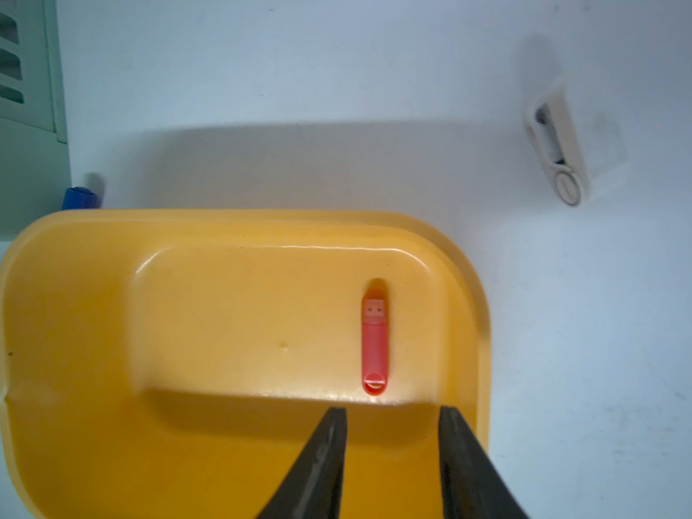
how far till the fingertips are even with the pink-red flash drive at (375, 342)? about 8.0cm
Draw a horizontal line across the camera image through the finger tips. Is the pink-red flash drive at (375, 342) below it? no
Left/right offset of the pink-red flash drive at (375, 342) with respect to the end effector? left by 0.6cm
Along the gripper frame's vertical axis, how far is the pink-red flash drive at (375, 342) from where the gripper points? down by 3.8cm
